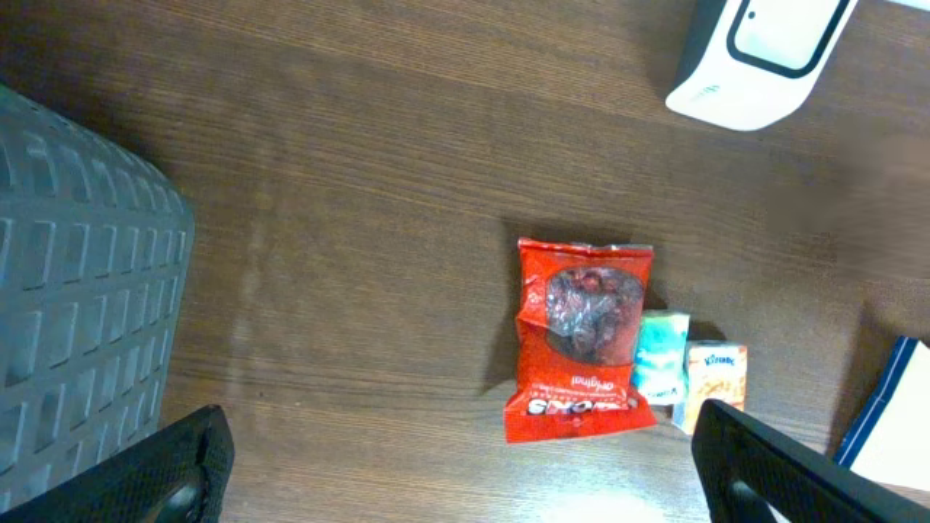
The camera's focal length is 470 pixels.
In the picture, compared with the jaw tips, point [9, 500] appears lower.
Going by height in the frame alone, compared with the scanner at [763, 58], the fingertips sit lower.
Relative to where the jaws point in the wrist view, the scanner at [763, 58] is 5.6cm up.
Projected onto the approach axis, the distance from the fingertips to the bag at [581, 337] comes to 23.6cm.
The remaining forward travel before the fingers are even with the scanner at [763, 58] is 29.7cm.
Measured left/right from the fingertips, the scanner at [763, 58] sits 21.3cm to the right.
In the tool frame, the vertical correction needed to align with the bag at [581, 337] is 14.3cm down.
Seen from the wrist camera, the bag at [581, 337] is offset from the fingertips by 8.9cm to the right.
